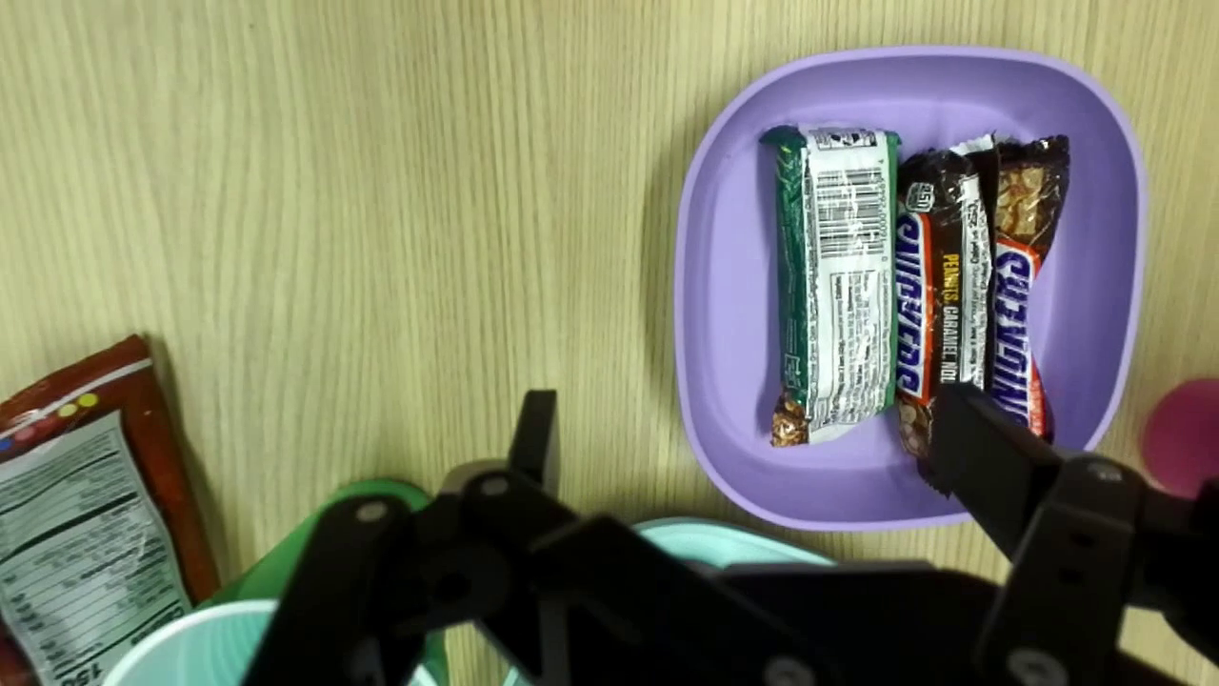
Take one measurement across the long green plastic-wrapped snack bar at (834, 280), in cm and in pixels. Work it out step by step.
True size ≈ 12.2 cm
Edge pixels: (830, 129), (840, 433)
Size in pixels = √((840 - 830)² + (433 - 129)²) = 304 px
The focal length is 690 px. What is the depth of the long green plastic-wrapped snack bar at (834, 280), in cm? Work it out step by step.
Distance from the camera = focal length × true size / size in pixels = 690 × 12.2 / 304 = 27.7 cm
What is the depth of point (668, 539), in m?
0.298
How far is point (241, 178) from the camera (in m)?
0.260
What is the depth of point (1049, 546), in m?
0.087
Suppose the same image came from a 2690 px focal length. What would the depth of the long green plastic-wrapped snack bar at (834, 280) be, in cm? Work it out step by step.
Distance from the camera = focal length × true size / size in pixels = 2690 × 12.2 / 304 = 108.0 cm
